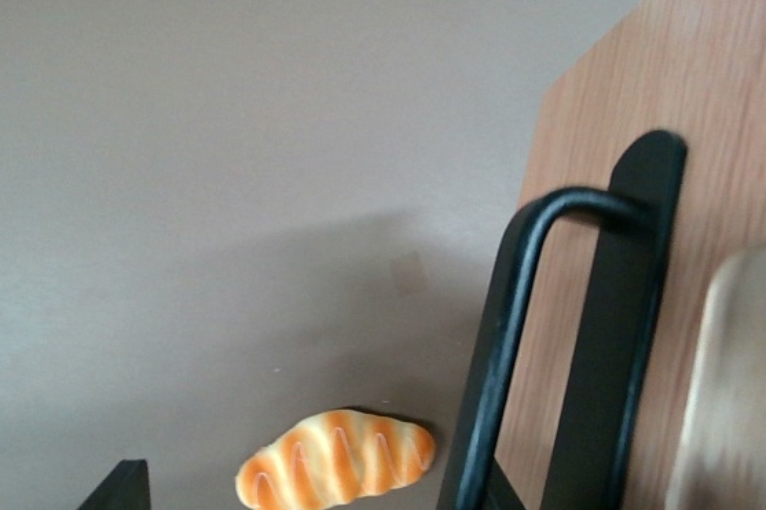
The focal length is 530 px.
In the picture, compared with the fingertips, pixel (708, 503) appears lower.
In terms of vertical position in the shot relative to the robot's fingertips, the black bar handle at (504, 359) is further up.
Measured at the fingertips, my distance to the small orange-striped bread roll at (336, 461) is 193 mm.
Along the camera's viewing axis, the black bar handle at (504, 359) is 120 mm out.
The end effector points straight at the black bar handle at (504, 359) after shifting 48 mm to the right and 39 mm up.
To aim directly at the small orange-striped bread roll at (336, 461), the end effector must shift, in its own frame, down.
